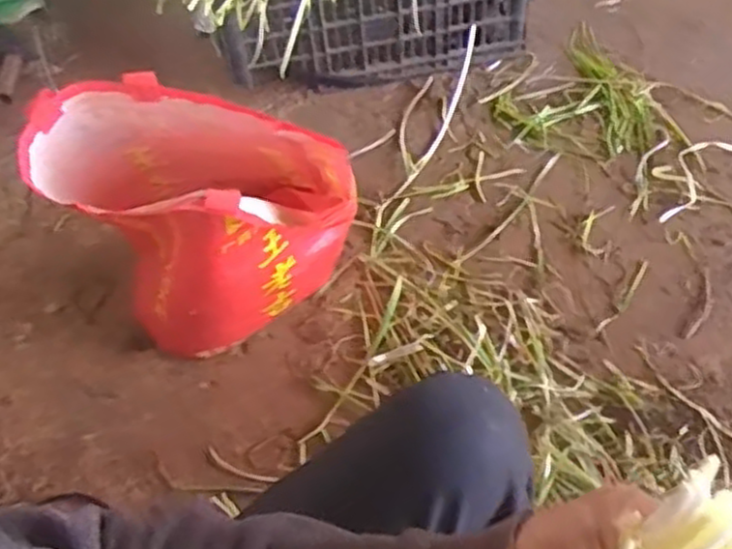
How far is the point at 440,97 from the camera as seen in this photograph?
1275 mm

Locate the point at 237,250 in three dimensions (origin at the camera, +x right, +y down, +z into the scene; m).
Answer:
(-0.134, -0.025, 0.806)

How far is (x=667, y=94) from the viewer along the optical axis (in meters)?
1.232

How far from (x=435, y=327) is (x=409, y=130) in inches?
14.48

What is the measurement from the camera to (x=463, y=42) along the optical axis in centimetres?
127.3

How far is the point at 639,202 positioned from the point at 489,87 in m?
0.327

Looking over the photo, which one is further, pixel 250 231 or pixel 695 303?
pixel 695 303

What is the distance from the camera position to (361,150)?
122.7 cm

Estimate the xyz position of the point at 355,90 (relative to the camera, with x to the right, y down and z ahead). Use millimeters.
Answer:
(-18, -308, 1287)

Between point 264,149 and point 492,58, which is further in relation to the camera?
point 492,58

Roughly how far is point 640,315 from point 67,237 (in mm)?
852

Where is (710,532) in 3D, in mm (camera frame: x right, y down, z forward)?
(123, 92, 274)

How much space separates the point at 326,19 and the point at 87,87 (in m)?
0.506

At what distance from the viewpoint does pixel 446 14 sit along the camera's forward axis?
1.231 meters

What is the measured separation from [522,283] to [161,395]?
507mm

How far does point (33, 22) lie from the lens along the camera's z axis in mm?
1259

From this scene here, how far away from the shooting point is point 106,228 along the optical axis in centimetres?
115.3

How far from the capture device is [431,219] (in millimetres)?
1142

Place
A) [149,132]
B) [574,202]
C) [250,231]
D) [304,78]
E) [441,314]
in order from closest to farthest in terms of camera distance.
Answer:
[250,231] → [149,132] → [441,314] → [574,202] → [304,78]

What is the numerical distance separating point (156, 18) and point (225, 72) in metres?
0.134

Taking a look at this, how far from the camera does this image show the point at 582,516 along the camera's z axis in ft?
1.044

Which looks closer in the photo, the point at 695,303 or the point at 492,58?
the point at 695,303

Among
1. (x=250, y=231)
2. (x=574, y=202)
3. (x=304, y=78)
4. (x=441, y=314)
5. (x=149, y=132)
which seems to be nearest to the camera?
(x=250, y=231)
